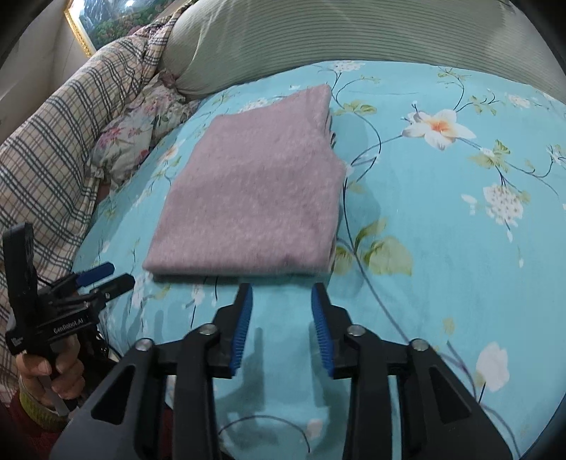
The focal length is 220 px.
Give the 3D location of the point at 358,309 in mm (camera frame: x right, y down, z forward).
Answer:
(52, 53, 138)

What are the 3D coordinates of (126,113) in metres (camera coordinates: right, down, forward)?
(-0.496, -0.380, 0.474)

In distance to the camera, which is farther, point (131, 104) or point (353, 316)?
point (131, 104)

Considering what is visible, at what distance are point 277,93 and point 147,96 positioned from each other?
464 mm

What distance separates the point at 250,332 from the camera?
153 mm

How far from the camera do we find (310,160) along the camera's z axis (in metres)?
0.18

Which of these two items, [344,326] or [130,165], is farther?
[130,165]

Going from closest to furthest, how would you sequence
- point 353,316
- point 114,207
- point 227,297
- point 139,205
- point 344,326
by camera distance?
point 344,326, point 353,316, point 227,297, point 139,205, point 114,207

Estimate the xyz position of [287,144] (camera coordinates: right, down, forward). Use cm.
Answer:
(0.4, -8.7, 20.1)

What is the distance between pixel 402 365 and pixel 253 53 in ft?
2.13

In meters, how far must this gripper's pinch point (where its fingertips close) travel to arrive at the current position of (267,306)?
0.04

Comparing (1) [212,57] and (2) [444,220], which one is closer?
(2) [444,220]

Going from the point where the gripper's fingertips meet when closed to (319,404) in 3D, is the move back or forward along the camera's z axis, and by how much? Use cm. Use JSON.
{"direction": "back", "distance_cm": 2.4}

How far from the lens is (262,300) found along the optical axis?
0.549 ft

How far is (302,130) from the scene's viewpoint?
20.3 centimetres

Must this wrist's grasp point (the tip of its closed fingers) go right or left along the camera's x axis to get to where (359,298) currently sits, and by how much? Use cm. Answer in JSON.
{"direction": "right", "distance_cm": 5.3}

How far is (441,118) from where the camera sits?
21.0 centimetres

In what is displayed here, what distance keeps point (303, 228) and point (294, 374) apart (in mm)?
105

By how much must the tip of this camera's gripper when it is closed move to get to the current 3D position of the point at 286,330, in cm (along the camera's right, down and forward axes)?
(0.1, 3.4, 1.7)

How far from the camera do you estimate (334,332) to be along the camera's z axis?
0.08m

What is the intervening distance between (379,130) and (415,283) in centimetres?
21.8

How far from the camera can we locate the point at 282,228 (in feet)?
0.56

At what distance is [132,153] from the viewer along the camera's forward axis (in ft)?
1.66

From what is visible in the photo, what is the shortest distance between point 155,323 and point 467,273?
284 millimetres

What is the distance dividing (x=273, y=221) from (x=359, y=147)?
15.8 cm

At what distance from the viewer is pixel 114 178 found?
51.4 cm

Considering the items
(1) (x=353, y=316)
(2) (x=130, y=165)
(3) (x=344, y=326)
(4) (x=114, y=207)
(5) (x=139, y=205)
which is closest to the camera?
(3) (x=344, y=326)
